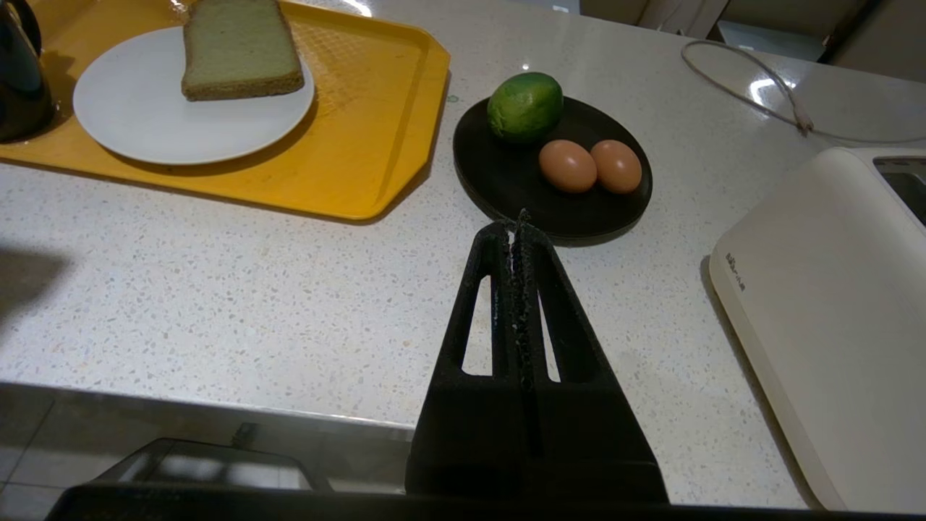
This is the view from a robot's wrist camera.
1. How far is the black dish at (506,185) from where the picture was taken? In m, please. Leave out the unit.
0.447
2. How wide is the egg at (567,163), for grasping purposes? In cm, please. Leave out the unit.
5.8
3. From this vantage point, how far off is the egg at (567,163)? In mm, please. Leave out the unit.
429
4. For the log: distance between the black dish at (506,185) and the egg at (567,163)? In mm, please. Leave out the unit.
60
